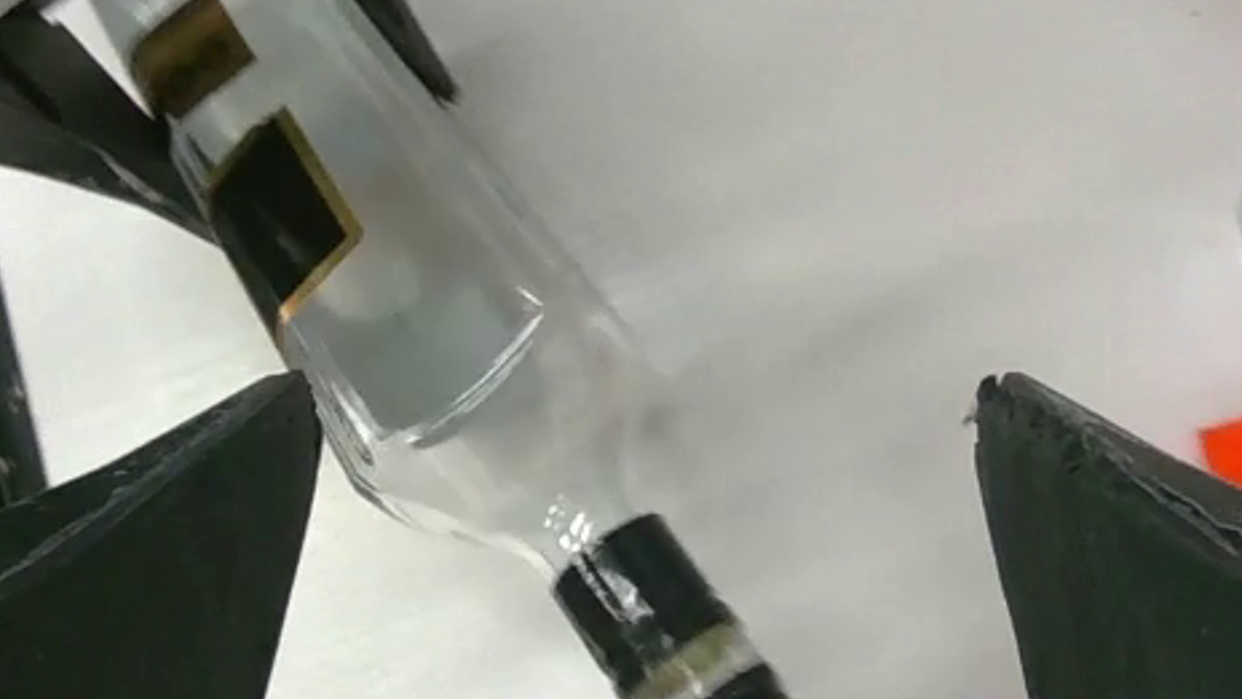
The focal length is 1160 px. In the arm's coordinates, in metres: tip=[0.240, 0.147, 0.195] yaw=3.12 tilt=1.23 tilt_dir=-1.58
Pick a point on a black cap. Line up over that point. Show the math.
Black cap: at (697, 684)
Spot straight below the gripper: (658, 507)
Gap right in the picture ≈ 0.008 m
Gap up in the picture ≈ -0.036 m
Picture right, in the arm's axes = (cos(yaw), sin(yaw)) = (cos(3.12), sin(3.12)) = (-1.000, 0.022)
Picture up, in the arm's axes = (-sin(yaw), cos(yaw)) = (-0.022, -1.000)
Move = gap right × picture right + gap up × picture up = 0.008 × (-1.000, 0.022) + (-0.036) × (-0.022, -1.000) = (-0.007, 0.036) m
Target = tip + move = (0.240, 0.147) + (-0.007, 0.036) = (0.233, 0.183) m
Distance to move = √((-0.007)² + 0.036²) = 0.037 m
Lined up already (within 0.02 m)? 0.037 ≥ 0.02, so no
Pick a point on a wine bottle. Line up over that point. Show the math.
Wine bottle: at (491, 403)
Spot straight below the gripper: (658, 507)
Gap right in the picture ≈ -0.033 m
Gap up in the picture ≈ 0.018 m
Picture right, in the arm's axes = (cos(yaw), sin(yaw)) = (cos(3.12), sin(3.12)) = (-1.000, 0.022)
Picture up, in the arm's axes = (-sin(yaw), cos(yaw)) = (-0.022, -1.000)
Move = gap right × picture right + gap up × picture up = -0.033 × (-1.000, 0.022) + 0.018 × (-0.022, -1.000) = (0.033, -0.019) m
Target = tip + move = (0.240, 0.147) + (0.033, -0.019) = (0.273, 0.128) m
Distance to move = √(0.033² + (-0.019)²) = 0.038 m
Lined up already (within 0.02 m)? 0.038 ≥ 0.02, so no
